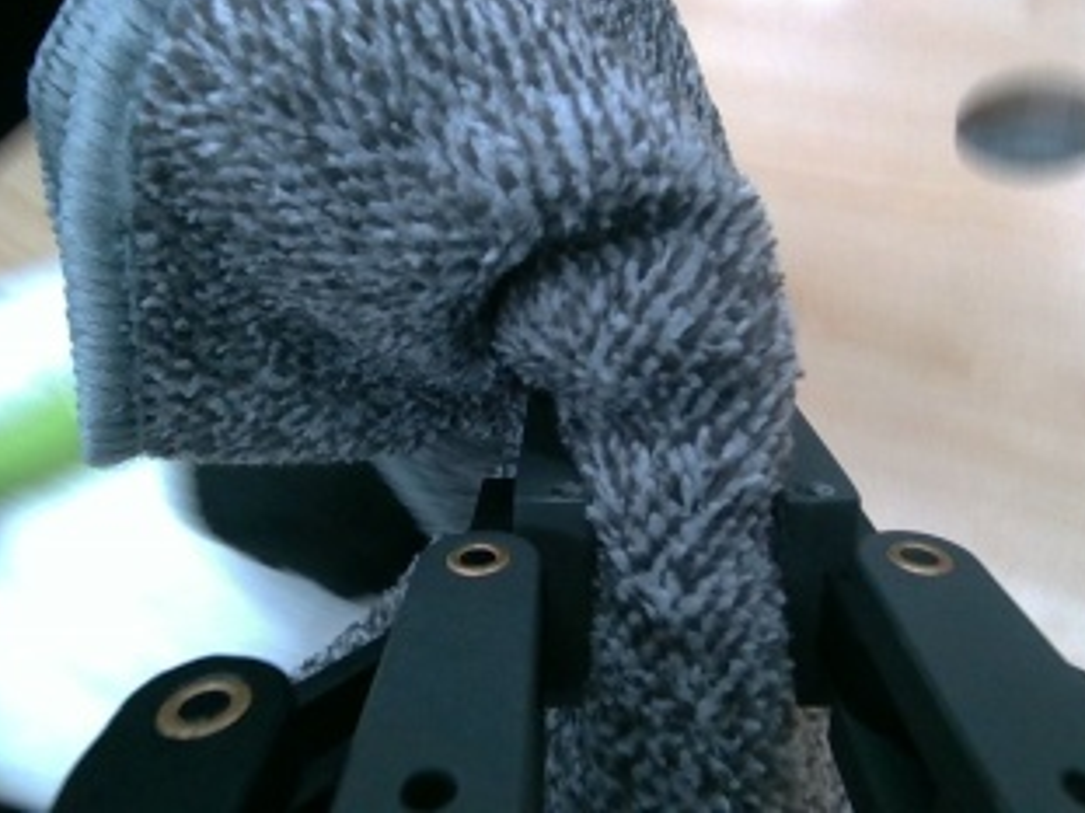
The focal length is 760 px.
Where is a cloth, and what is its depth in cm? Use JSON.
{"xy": [430, 239], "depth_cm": 7.7}
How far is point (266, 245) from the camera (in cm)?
8.0
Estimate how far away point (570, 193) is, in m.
0.073
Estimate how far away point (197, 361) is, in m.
0.089
